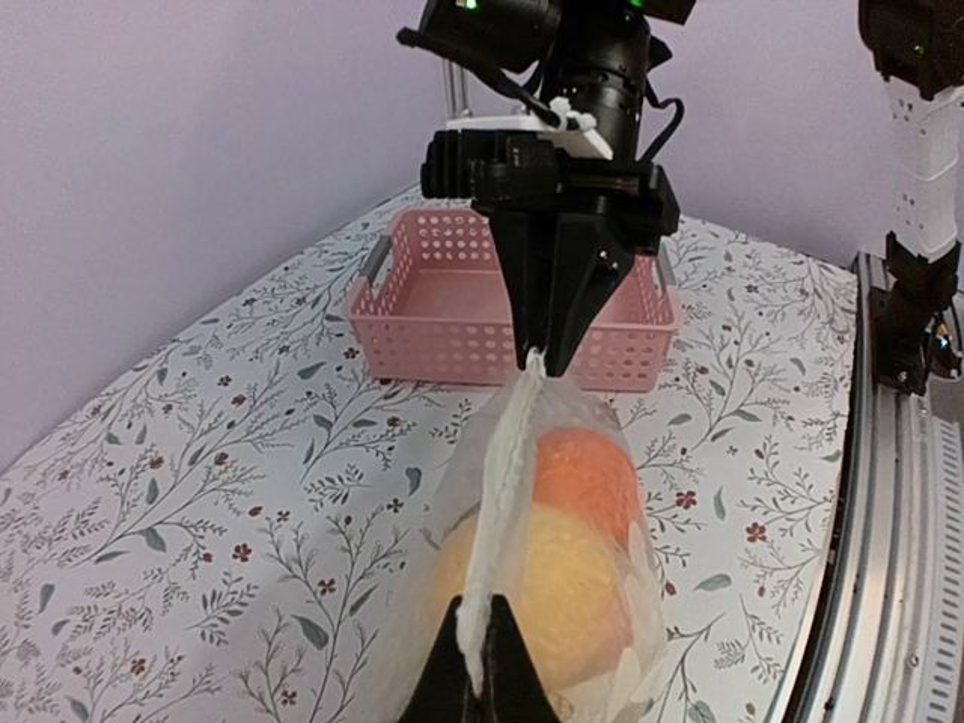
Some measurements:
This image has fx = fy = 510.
Please say distance from gripper finger tip until the green leaf located at [312, 631]. Answer in a sentence.
Answer: That's about 27.7 centimetres.
How far in front of the tool tip does the pink basket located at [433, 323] sit along the tool axis, ignoring sideways offset? Tell me briefly.
Answer: Something like 32.8 centimetres.
What's the distance from the claw tips to the yellow fruit located at [567, 609]? Answer in a sentence.
Answer: The yellow fruit located at [567, 609] is 6.7 centimetres away.
lateral delta fingertips to the pink basket
Tell me briefly.
Answer: Just about 3.8 centimetres left.
